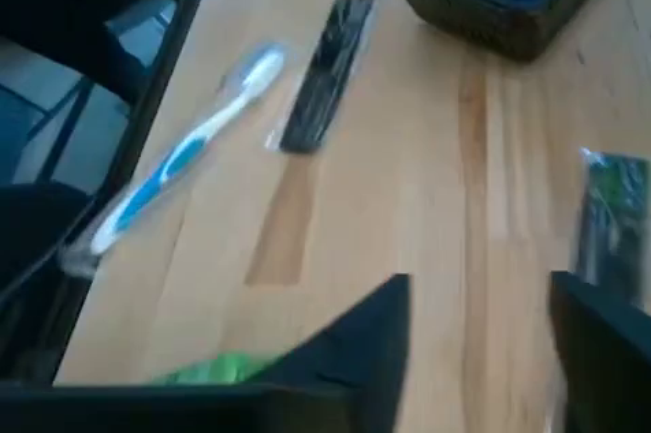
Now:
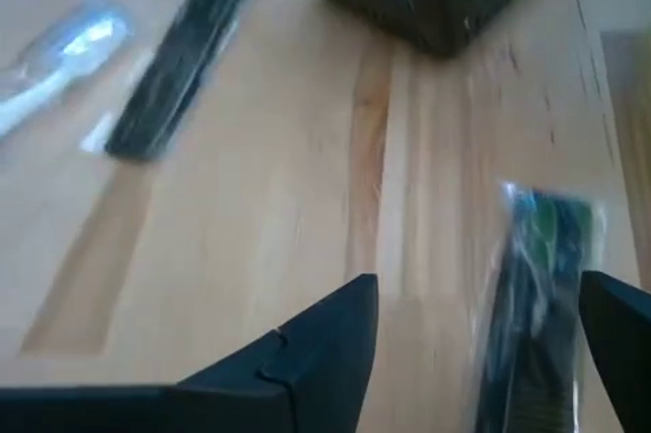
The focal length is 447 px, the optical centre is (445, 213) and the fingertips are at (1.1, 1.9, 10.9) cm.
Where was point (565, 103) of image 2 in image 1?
[624, 89]
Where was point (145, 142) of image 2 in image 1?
[307, 141]
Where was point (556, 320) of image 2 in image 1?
[628, 244]
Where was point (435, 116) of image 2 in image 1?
[522, 105]
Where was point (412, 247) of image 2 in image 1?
[514, 199]
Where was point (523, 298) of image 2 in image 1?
[602, 228]
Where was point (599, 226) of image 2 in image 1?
out of view
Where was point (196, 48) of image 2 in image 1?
[334, 71]
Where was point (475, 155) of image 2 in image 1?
[556, 131]
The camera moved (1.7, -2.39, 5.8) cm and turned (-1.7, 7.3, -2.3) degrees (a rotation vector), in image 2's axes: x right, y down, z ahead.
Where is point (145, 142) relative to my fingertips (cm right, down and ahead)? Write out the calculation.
Same point in image 1: (307, 141)
Lens distortion: small
Without the rotation = (307, 141) rotated by (1.7, -7.3, 2.3) degrees = (244, 116)
Parallax in x = 244 - 145 = 99 px
Pixels from centre = 244 - 445 = -201 px
Depth = (focal length · move right - pixels from centre · move ahead) / parallax = (447 · 1.7 - (-201) · 5.8) / 99 = (759.9 - (-1165.8)) / 99 = 1925.7 / 99 = 19.5 cm
Right of the camera ≈ -13.3 cm
Down from the camera ≈ -3.1 cm
Offset = (right, down, depth) - fingertips = (-13.3, -3.1, 19.5) - (1.1, 1.9, 10.9) = (-14.4, -5.0, 8.6) cm
Would the fingertips close on that exact spot? no
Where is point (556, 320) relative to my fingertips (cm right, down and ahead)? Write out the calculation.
Same point in image 1: (628, 244)
Lens distortion: small
Without the rotation = (628, 244) rotated by (1.7, -7.3, 2.3) degrees = (563, 236)
Parallax in y = 236 - 320 = -84 px
Pixels from centre = 236 - 213 = 23 px
Depth = (focal length · move down - pixels from centre · move ahead) / parallax = (447 · (-2.39) - 23 · 5.8) / (-84) = (-1068.33 - 133.4) / (-84) = -1201.73 / (-84) = 14.3 cm
Right of the camera = (x - centre x) · depth / focal length = (556 - 445) · 14.3 / 447 = 3.6 cm
Down from the camera = (y - centre y) · depth / focal length = (320 - 213) · 14.3 / 447 = 3.4 cm
Offset = (right, down, depth) - fingertips = (3.6, 3.4, 14.3) - (1.1, 1.9, 10.9) = (2.5, 1.5, 3.4) cm
Would the fingertips close on that exact spot? no
